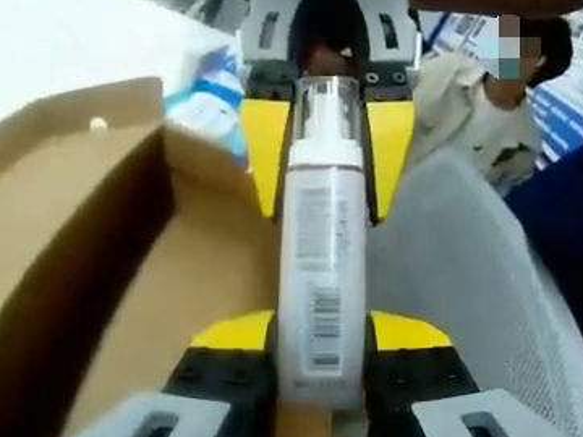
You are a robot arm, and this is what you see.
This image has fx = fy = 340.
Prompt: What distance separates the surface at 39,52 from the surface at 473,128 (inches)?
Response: 38.1 in

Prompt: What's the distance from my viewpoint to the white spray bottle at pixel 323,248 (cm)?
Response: 11.0 cm

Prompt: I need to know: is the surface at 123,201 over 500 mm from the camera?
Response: No

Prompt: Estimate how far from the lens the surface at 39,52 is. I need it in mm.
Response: 372 mm

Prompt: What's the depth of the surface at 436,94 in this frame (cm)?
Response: 82.5 cm

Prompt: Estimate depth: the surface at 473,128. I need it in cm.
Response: 78.2 cm

